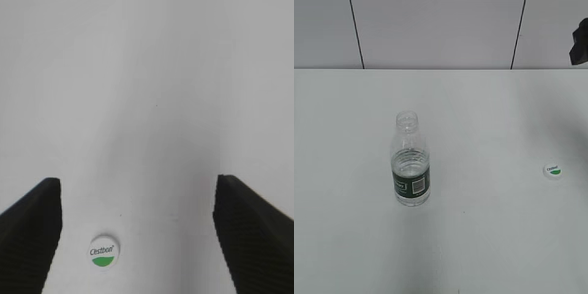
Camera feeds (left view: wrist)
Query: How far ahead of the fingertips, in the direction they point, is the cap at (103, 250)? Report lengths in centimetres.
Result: 12.7cm
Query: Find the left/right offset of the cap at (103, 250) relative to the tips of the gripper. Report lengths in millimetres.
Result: left 34mm
